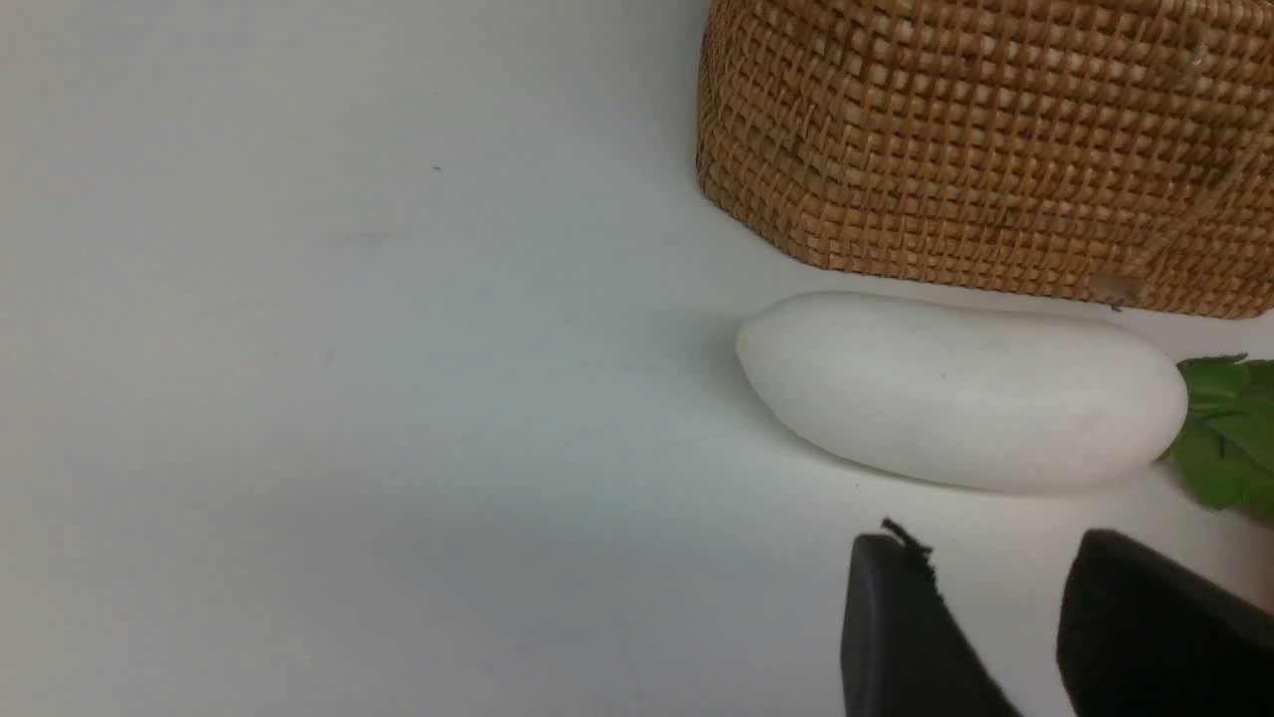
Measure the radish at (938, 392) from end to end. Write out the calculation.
True span: about 12.2 cm
Edge pixels: (744, 371), (1183, 420)
Apparent span = sqrt((1183 - 744)^2 + (420 - 371)^2) = 442 px
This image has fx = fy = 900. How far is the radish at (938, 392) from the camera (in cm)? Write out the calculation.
Distance = focal length * true span / apparent span = 900 * 12.2 / 442 = 24.8 cm
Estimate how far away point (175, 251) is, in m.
0.295
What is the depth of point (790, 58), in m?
0.303
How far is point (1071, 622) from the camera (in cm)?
11.6
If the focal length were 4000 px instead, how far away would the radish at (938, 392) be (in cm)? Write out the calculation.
Distance = focal length * true span / apparent span = 4000 * 12.2 / 442 = 110.4 cm
